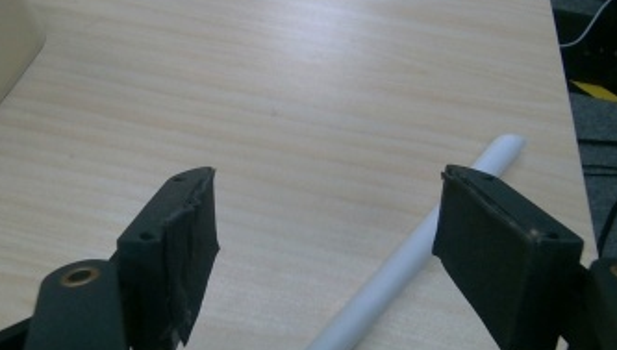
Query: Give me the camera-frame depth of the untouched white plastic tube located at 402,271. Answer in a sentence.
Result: Seen from the camera, the untouched white plastic tube located at 402,271 lies at a depth of 6.6 inches.
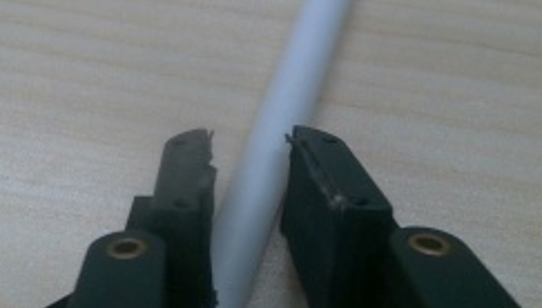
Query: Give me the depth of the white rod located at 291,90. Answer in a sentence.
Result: Seen from the camera, the white rod located at 291,90 lies at a depth of 4.9 inches.
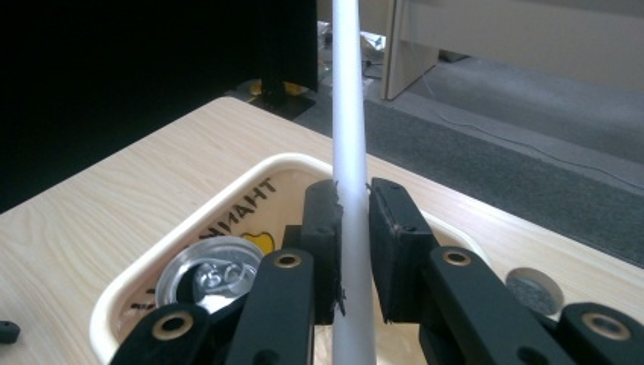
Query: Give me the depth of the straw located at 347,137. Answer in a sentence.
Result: Seen from the camera, the straw located at 347,137 lies at a depth of 4.4 inches.
